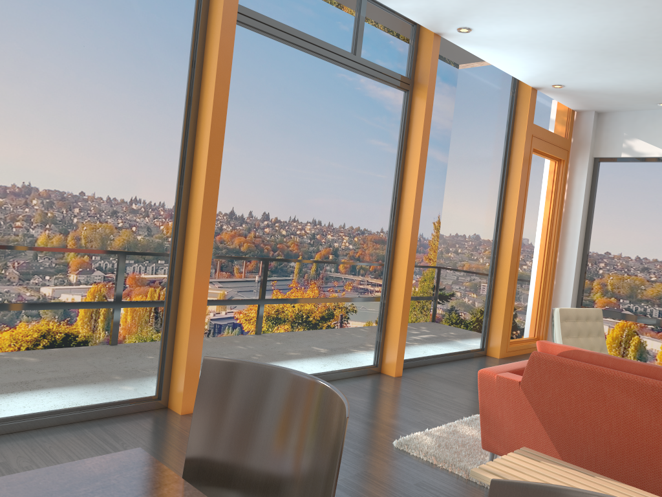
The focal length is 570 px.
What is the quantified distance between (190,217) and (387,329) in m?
2.37

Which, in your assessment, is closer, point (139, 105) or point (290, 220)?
point (139, 105)

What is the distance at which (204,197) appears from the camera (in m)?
3.65

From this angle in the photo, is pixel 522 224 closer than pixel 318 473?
No

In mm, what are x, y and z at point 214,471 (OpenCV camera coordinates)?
(-277, 541, 1362)

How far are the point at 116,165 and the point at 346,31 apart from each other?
2.26 meters

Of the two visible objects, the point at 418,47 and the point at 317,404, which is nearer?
the point at 317,404

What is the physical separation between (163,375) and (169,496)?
269 cm

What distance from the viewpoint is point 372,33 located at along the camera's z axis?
488 centimetres

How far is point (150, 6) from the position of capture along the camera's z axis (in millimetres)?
3472

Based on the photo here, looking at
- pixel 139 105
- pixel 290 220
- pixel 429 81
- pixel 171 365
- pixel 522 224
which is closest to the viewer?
pixel 139 105

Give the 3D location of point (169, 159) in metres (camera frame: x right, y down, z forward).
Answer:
(-1.03, -0.54, 3.66)

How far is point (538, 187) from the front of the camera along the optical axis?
7167 mm

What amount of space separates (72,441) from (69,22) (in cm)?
228

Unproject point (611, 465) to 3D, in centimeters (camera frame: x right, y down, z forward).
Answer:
(129, 102, 265)

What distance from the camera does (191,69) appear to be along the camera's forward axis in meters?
3.70

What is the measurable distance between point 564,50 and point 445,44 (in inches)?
43.4

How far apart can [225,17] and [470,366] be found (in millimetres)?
4244

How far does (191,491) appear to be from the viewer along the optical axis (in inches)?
48.5

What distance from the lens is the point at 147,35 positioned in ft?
11.4

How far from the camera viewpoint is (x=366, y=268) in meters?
5.13

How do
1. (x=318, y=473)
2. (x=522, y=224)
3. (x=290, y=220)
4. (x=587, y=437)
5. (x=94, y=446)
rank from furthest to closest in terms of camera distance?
1. (x=522, y=224)
2. (x=290, y=220)
3. (x=94, y=446)
4. (x=587, y=437)
5. (x=318, y=473)

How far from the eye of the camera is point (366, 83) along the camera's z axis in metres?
4.89
